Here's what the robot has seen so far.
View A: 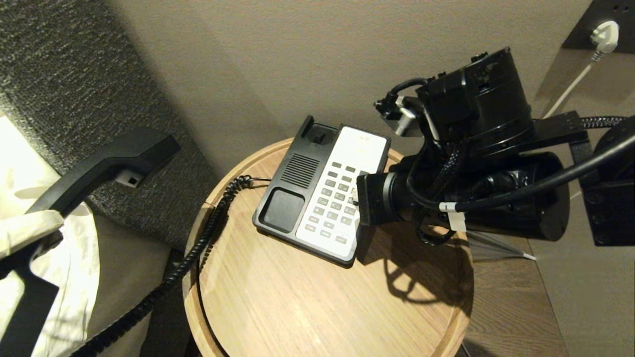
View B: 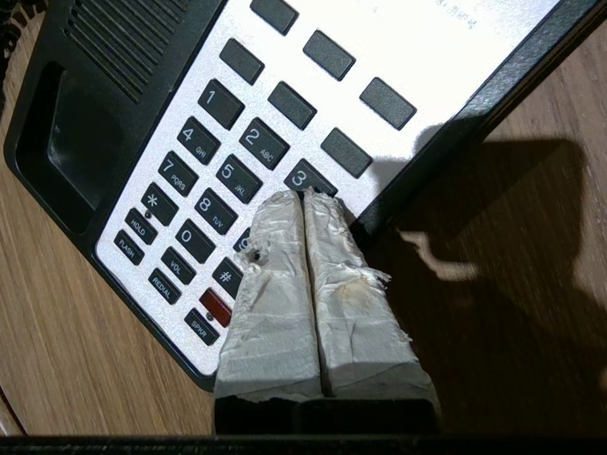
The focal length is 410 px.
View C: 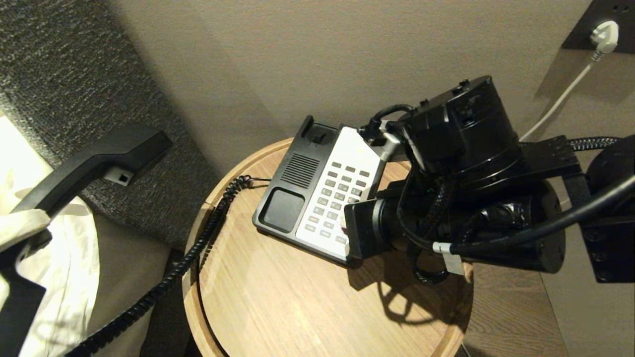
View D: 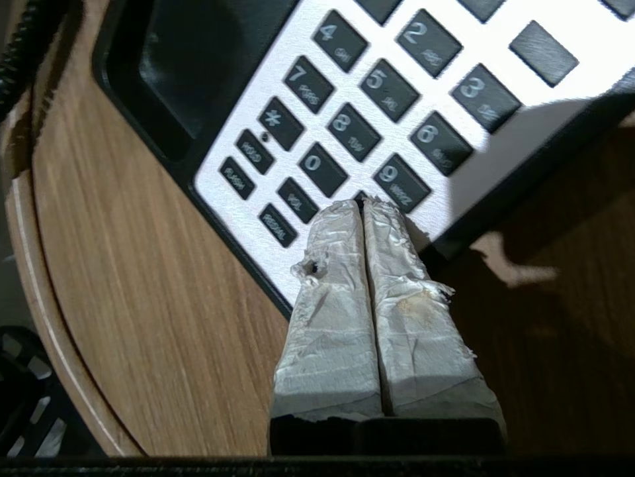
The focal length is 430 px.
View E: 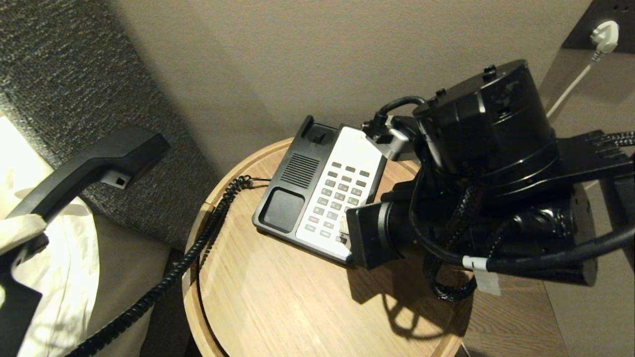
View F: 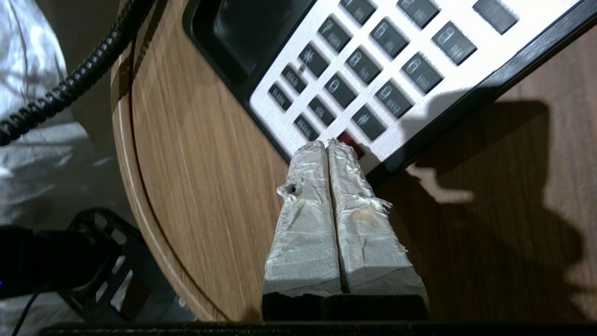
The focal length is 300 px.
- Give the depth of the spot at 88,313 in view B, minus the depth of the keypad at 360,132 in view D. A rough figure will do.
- 9 centimetres
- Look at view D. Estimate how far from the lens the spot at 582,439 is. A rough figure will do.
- 14 centimetres
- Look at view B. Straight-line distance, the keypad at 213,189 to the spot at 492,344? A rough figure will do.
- 11 centimetres
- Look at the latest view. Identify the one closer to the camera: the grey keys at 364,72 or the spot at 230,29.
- the grey keys at 364,72
